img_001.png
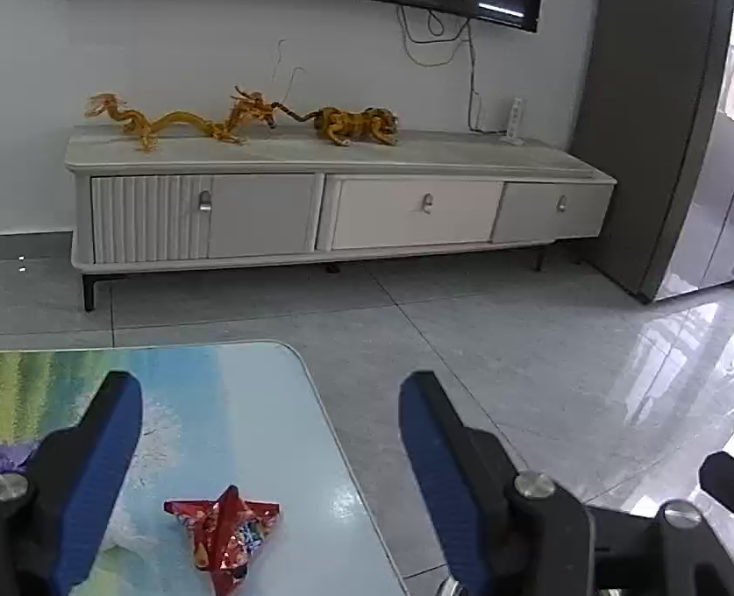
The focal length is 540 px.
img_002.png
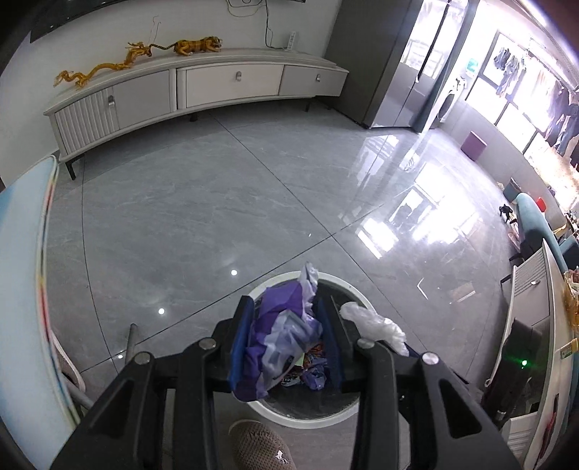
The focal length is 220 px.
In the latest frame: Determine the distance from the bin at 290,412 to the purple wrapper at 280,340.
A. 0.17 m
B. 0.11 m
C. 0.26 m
C.

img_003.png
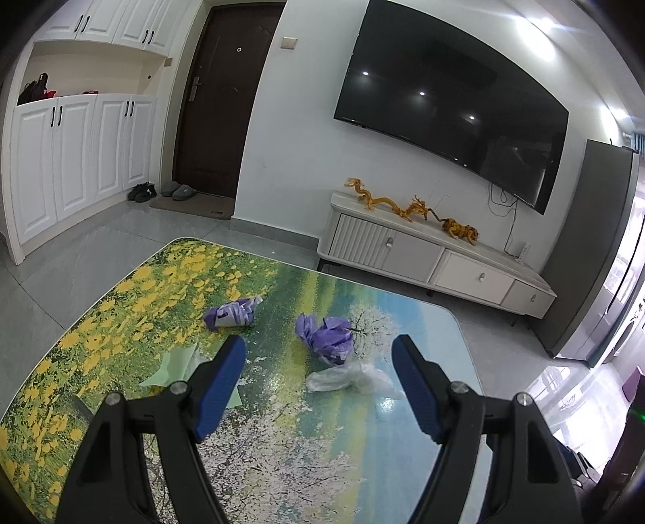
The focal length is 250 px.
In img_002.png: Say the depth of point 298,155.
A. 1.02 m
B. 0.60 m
A.

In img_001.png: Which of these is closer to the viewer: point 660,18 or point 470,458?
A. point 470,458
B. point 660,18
A.

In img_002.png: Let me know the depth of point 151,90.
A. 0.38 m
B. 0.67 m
B.

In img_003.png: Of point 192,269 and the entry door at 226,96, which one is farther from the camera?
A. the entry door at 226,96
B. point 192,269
A.

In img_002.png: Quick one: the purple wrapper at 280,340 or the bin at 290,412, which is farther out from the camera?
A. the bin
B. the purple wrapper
A.

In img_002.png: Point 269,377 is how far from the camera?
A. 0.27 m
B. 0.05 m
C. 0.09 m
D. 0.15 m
C.

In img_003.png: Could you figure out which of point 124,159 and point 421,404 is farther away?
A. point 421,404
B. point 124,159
B.

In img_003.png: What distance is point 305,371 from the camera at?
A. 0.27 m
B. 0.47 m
A.

